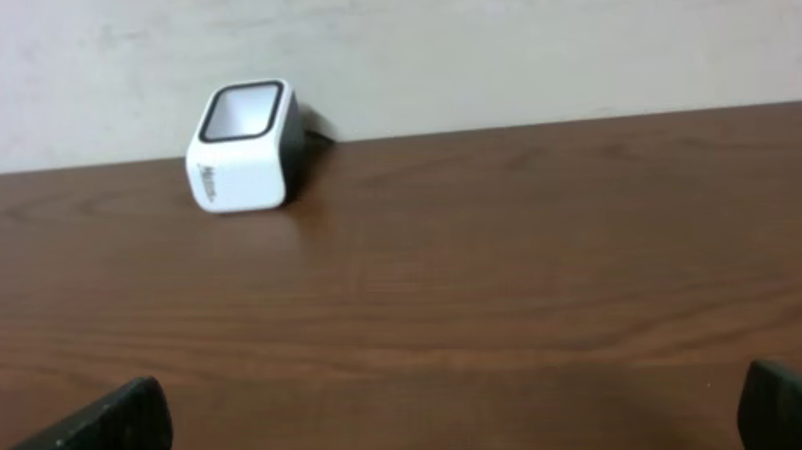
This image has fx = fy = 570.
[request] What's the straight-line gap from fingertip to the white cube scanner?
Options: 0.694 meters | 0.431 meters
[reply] 0.431 meters
